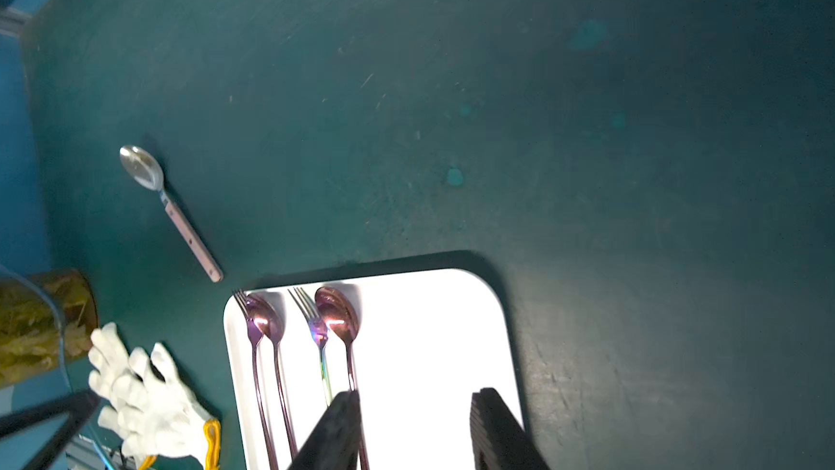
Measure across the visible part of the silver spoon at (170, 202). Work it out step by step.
Physical size ≈ 18.2 cm
Edge pixels: (125, 145), (213, 258)
Size in pixels = √((213 - 125)² + (258 - 145)²) = 143 px
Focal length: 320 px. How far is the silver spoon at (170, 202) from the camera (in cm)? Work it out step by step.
Distance = focal length × physical size / size in pixels = 320 × 18.2 / 143 = 40.7 cm
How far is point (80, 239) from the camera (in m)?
0.54
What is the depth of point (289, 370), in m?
0.34
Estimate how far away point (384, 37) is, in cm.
26.6
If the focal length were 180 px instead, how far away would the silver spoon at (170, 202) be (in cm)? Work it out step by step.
Distance = focal length × physical size / size in pixels = 180 × 18.2 / 143 = 22.9 cm
